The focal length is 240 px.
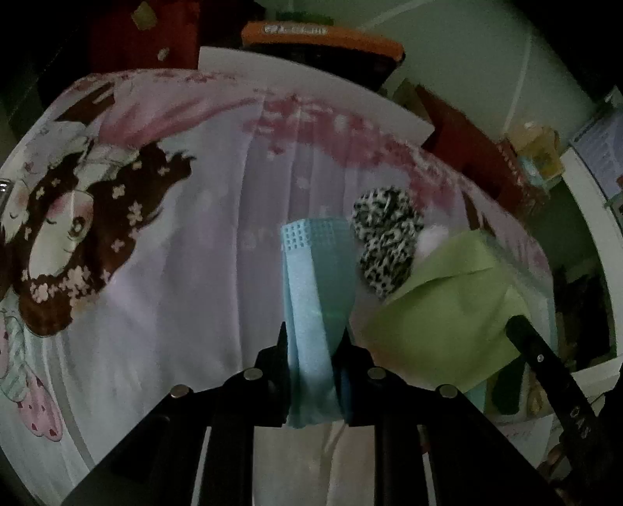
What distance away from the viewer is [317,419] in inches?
3.44

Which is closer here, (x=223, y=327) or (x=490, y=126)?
(x=223, y=327)

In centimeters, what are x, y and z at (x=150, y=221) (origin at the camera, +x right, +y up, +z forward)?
(-11.8, 3.4, 14.6)

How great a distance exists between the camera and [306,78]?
27.6 cm

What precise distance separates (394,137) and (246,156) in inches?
9.43

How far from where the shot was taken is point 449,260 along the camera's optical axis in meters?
0.123

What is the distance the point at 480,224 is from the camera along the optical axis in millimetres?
306

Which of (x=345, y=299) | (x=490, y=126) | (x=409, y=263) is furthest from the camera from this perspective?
(x=490, y=126)

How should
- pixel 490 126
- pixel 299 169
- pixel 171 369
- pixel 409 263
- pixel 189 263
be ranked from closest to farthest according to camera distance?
1. pixel 171 369
2. pixel 189 263
3. pixel 409 263
4. pixel 299 169
5. pixel 490 126

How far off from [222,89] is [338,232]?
0.287m

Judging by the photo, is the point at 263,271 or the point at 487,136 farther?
the point at 487,136

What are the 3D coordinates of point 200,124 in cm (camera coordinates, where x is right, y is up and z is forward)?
(-11.4, 14.9, 19.7)

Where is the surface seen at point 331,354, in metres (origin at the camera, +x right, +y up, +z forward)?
(0.008, -0.033, 0.087)

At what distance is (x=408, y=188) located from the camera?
0.867ft

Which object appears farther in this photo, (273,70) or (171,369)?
(273,70)

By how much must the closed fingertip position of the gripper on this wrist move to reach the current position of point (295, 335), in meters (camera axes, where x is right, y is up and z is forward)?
(-0.005, 0.009, -0.043)

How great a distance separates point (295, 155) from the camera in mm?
219

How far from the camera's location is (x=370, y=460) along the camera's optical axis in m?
0.131

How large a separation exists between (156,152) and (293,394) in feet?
0.729

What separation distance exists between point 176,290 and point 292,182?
0.436ft

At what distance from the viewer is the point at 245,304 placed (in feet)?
0.491

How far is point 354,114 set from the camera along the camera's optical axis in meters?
0.306

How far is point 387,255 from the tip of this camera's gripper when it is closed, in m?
0.088

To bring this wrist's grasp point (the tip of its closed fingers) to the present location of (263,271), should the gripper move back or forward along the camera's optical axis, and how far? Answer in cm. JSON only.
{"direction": "forward", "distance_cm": 3.2}

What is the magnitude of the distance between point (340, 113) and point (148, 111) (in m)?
0.254

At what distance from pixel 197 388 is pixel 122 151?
0.713 ft

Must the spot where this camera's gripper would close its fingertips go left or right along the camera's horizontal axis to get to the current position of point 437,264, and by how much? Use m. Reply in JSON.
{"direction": "right", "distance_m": 0.071}
